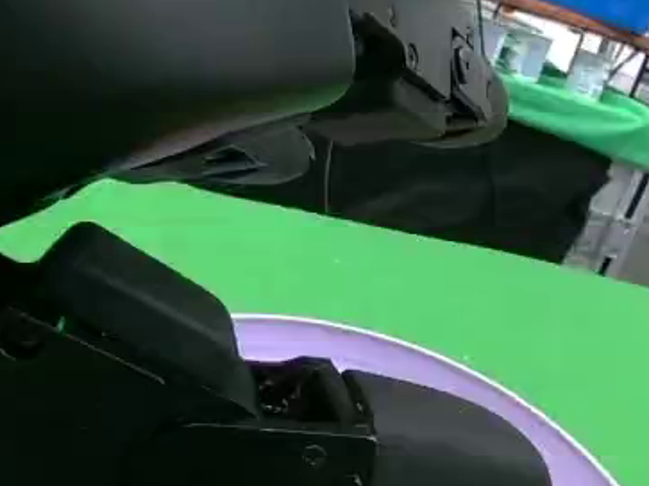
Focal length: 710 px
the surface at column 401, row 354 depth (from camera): 28.9 cm
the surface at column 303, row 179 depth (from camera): 93.2 cm
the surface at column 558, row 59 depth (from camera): 99.1 cm
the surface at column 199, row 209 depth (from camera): 45.0 cm
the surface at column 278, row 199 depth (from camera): 94.2 cm
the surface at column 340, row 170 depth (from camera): 93.2 cm
